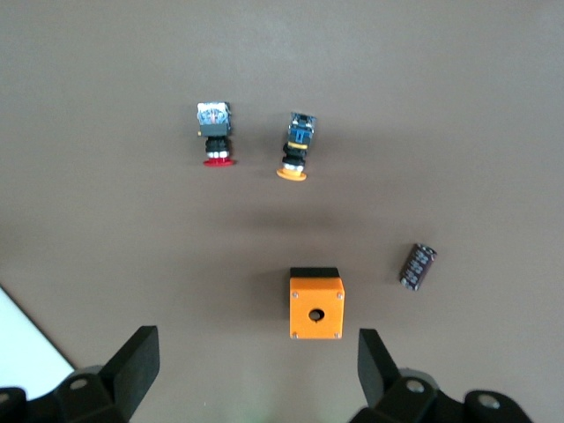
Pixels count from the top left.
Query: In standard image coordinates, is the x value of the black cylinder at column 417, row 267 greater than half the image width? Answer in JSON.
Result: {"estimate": "yes"}
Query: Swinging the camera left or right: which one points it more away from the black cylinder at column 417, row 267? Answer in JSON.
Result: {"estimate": "left"}
